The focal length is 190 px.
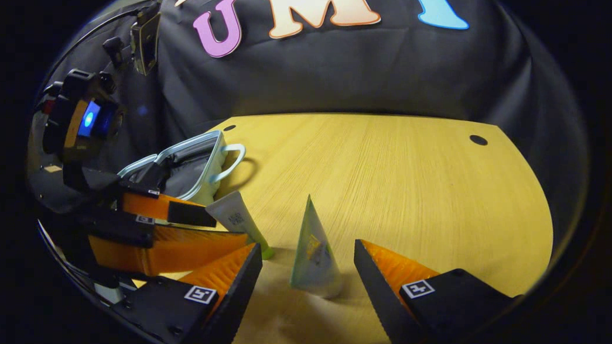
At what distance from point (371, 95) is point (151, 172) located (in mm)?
734

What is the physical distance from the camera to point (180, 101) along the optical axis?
882 millimetres

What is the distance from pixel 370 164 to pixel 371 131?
6.74 inches

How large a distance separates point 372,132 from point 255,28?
0.625 meters

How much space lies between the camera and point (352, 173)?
14.63 inches

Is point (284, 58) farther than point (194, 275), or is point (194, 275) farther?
point (284, 58)

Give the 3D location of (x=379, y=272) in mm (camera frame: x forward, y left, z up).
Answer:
(95, -45, -71)

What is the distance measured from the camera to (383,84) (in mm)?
510

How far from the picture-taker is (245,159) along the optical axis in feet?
1.633

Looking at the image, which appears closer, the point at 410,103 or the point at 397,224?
the point at 397,224

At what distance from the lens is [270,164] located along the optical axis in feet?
1.506

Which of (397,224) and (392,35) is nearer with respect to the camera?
(397,224)

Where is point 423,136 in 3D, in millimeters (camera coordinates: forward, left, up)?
(427, -317, 106)

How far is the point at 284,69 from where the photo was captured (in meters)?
0.594

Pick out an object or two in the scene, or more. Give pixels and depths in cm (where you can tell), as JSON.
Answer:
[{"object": "suitcase", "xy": [188, 165], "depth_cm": 50.4}, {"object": "green-and-white tube", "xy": [313, 253]}, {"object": "white tube", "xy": [236, 220]}]

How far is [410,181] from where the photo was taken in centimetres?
31.3

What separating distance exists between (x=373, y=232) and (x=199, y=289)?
238 millimetres

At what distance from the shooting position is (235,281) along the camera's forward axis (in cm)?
8.7
